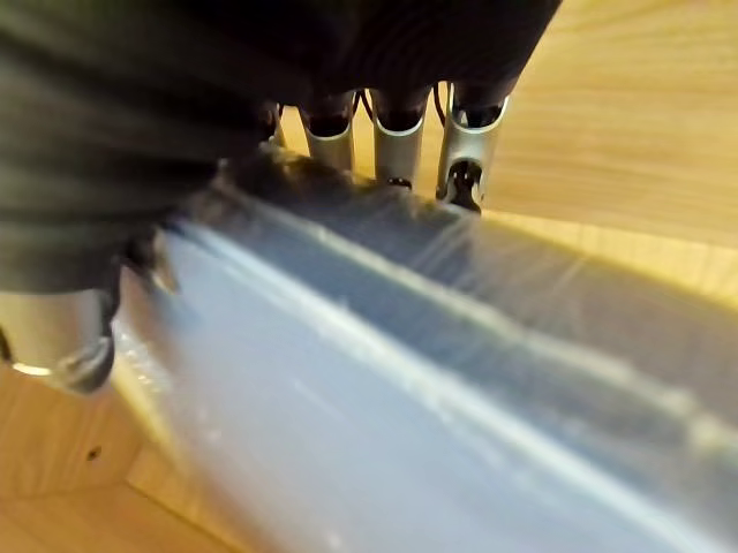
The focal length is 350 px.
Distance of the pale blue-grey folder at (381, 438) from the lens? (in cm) 7.5 cm
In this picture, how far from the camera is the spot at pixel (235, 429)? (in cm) 13.2 cm
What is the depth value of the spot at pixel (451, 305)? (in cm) 6.6 cm
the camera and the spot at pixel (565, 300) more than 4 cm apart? yes
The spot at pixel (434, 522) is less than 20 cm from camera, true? yes
